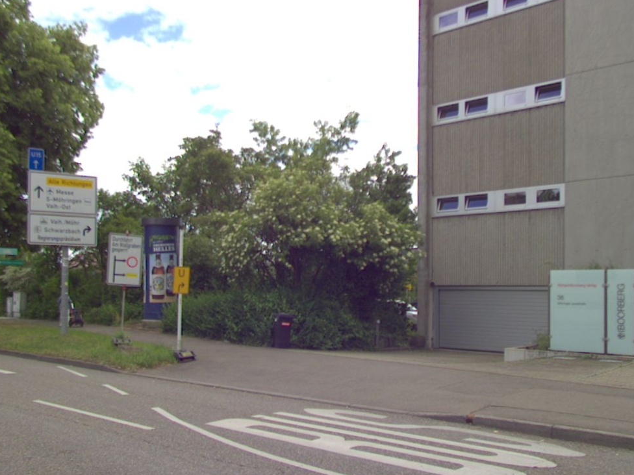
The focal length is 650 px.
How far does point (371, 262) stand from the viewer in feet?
64.0

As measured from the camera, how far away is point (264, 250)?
18.2m

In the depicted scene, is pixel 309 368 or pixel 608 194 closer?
pixel 309 368

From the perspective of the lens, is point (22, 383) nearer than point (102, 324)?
Yes

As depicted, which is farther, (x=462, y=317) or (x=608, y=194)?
(x=462, y=317)

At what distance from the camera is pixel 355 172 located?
25.7 meters

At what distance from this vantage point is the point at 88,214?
64.5 feet

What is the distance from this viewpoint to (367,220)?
63.2ft

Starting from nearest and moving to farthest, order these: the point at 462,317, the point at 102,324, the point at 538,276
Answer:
the point at 538,276 < the point at 462,317 < the point at 102,324

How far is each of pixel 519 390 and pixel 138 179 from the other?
25.3m

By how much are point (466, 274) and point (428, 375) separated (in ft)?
37.6

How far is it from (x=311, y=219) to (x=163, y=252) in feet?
27.5

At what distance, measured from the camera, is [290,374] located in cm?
1254

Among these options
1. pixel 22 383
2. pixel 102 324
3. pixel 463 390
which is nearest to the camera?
pixel 463 390

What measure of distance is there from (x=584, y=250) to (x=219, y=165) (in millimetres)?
11447

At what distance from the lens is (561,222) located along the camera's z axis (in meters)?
20.7

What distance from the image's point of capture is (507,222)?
2176 centimetres

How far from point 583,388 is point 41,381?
9642 mm

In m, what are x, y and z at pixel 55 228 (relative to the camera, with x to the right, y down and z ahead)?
(-7.85, -0.28, 19.09)

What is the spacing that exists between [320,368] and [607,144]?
1195cm

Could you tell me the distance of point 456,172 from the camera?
23.1m

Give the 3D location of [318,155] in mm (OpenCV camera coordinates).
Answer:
(36, -2708, 22368)

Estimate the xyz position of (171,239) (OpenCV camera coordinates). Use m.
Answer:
(-5.61, 0.05, 24.81)
